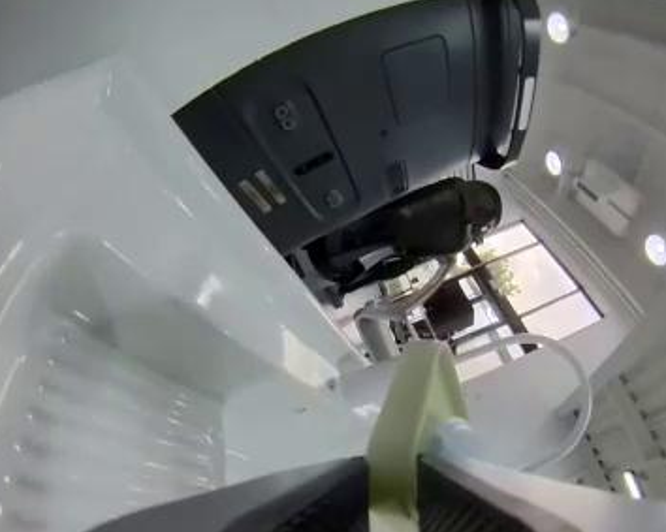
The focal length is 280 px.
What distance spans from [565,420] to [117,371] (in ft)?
18.434

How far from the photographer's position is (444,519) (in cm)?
6.8

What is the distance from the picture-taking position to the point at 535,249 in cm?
529.1

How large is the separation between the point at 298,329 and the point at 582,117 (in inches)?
255.10

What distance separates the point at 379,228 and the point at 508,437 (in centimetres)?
460.7

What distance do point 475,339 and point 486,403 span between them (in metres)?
1.253

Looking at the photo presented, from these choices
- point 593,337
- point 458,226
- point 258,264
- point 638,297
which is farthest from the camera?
point 593,337

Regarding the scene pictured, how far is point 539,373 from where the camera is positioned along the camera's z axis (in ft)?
12.803

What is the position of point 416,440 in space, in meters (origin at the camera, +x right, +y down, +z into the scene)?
(0.031, 0.067, 0.092)

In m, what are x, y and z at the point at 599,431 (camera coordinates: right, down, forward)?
(3.920, 2.317, 2.606)

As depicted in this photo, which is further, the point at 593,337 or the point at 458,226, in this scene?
the point at 593,337

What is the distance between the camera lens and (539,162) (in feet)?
17.851

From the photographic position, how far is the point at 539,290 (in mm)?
4801

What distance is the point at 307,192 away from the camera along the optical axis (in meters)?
0.646

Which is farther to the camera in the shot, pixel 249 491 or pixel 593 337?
pixel 593 337

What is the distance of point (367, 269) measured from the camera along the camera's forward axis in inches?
52.88

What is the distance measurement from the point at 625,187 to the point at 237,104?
5.965m

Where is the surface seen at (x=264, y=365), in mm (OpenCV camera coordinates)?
(-62, 85, 238)

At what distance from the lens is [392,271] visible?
4.523 ft

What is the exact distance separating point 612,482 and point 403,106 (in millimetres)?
5740

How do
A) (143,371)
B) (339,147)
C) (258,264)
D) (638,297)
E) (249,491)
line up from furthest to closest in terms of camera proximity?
1. (638,297)
2. (339,147)
3. (258,264)
4. (143,371)
5. (249,491)

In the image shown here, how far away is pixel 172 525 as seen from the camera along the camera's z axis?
5.0cm

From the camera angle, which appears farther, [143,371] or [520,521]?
[143,371]
